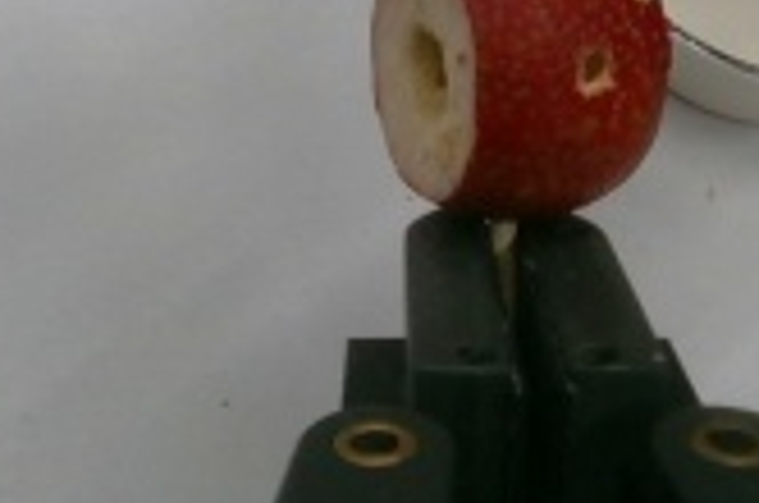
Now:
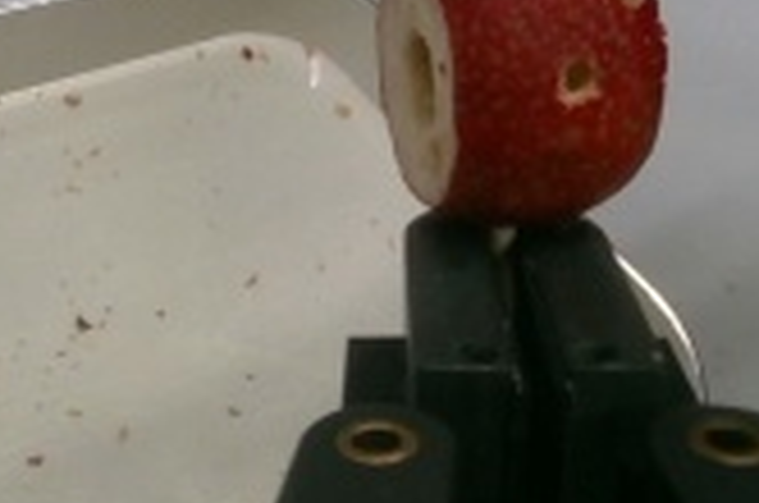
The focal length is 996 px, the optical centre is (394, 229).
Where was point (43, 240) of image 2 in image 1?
out of view
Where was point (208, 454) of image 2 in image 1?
out of view
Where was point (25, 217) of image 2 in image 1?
out of view
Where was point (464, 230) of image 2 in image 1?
on the gripper
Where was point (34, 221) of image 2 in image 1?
out of view
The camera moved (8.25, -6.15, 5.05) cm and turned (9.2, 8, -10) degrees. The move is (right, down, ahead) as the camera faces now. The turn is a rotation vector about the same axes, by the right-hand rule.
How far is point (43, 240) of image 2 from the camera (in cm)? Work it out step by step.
In image 1: out of view, so can't triangulate
Depth by eye ≈ 18.6 cm
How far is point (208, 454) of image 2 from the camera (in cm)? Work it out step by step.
In image 1: out of view, so can't triangulate
Depth by eye ≈ 16.9 cm
